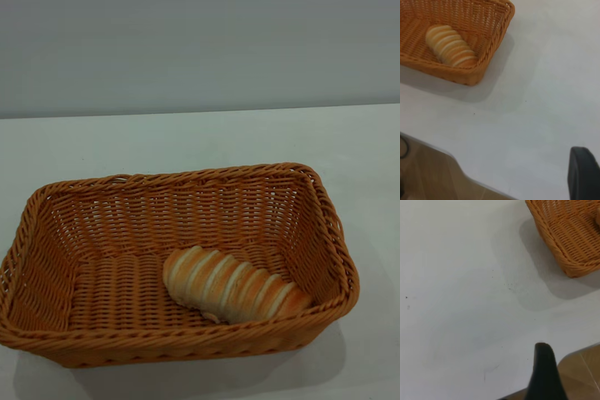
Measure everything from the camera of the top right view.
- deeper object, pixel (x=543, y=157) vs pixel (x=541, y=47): pixel (x=541, y=47)
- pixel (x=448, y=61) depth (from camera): 18.9 in
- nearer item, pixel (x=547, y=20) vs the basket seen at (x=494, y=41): the basket seen at (x=494, y=41)
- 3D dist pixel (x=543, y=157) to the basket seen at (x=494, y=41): 8.7 in
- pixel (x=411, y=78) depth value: 20.3 in
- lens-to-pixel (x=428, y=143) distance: 17.5 in
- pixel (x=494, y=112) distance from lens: 18.8 in
